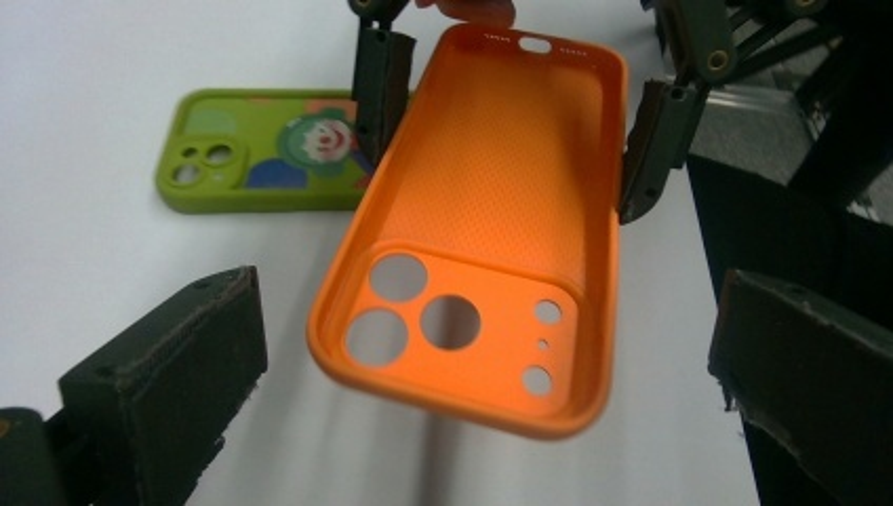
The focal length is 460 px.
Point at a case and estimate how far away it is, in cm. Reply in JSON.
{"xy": [485, 230], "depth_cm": 14.3}
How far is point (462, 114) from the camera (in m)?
0.17
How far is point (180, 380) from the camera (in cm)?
6.2
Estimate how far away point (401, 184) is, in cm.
15.0
